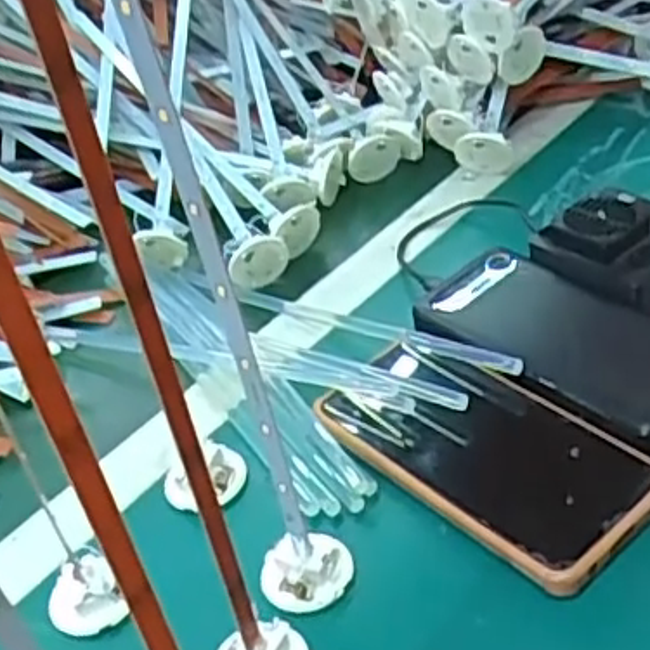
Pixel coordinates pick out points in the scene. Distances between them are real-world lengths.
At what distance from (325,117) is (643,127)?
21.8 centimetres

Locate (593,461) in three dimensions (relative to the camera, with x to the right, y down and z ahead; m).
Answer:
(0.119, 0.061, 0.441)

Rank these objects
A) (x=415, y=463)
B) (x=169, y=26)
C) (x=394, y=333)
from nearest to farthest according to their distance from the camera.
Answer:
(x=415, y=463)
(x=394, y=333)
(x=169, y=26)

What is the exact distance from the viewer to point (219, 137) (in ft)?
2.300

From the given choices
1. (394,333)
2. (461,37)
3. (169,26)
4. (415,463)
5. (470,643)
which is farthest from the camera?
(169,26)

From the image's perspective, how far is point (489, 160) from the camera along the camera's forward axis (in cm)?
64.9

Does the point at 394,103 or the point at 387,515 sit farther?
the point at 394,103

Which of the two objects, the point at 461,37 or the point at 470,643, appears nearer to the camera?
the point at 470,643

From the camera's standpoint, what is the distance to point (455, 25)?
2.082 feet

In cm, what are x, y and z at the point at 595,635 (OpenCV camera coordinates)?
(10.6, 12.1, 38.9)

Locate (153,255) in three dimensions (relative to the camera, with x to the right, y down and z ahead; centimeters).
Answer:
(-10.7, -4.3, 64.0)

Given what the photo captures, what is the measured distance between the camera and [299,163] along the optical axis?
2.211 ft

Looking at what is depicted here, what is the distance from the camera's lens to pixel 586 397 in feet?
1.519

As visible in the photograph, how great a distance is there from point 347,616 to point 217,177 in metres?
0.327

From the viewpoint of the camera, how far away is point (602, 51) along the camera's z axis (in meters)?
0.693

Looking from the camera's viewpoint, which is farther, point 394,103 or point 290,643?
point 394,103

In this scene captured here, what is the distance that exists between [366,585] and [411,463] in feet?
0.196

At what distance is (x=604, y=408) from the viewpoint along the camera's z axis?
457mm

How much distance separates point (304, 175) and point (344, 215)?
0.037m

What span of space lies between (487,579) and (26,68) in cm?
51.1

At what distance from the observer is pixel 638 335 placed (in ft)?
1.589

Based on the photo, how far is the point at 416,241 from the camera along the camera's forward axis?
611mm

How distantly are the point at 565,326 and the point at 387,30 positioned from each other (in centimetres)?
29.0
